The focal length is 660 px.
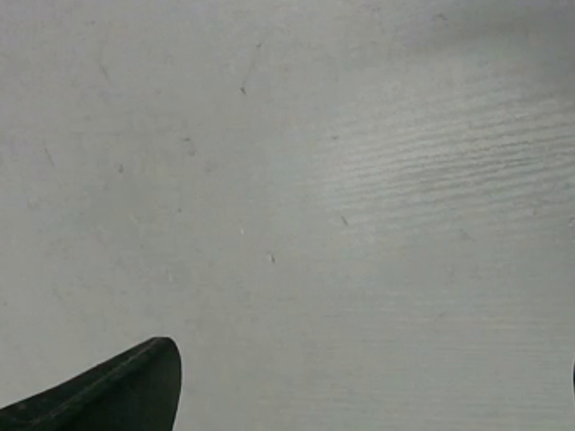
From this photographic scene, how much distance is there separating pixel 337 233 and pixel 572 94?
3.89 inches

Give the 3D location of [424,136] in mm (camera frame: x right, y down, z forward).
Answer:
(46, -26, 217)

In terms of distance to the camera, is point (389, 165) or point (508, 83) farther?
point (389, 165)

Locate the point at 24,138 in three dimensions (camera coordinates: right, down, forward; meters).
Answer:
(-0.109, -0.032, 0.296)

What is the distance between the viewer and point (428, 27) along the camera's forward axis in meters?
0.200

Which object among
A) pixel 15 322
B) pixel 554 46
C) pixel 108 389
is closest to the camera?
pixel 108 389

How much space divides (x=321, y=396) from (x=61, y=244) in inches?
5.44

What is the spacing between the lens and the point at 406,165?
224mm

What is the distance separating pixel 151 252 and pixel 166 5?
107mm

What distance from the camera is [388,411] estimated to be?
0.281 m

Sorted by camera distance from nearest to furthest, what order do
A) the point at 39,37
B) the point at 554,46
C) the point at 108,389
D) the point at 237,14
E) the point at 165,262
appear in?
the point at 108,389, the point at 554,46, the point at 237,14, the point at 39,37, the point at 165,262

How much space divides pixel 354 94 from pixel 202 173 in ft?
0.241

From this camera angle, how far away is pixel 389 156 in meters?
0.226

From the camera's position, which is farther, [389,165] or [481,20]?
[389,165]

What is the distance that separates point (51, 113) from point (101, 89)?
0.098 feet

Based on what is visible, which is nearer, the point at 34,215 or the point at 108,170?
the point at 108,170

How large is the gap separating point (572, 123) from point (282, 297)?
0.136m

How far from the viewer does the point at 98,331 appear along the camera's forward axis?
338 mm

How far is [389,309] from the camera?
25.5cm

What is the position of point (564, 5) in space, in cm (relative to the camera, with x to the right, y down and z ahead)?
(7.8, -5.9, 18.1)

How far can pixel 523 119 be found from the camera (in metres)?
0.200

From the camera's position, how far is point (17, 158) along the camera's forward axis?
30.3cm

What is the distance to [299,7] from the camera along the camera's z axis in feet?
0.710
